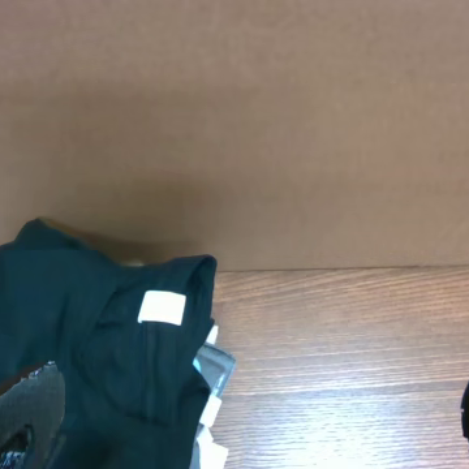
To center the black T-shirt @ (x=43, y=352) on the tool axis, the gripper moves 18 cm to the left and 17 cm down.
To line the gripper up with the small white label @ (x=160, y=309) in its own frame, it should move 9 cm to the left and 14 cm down.
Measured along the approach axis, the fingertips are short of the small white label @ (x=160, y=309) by 22 cm.
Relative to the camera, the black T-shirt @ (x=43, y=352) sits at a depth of 34 cm.
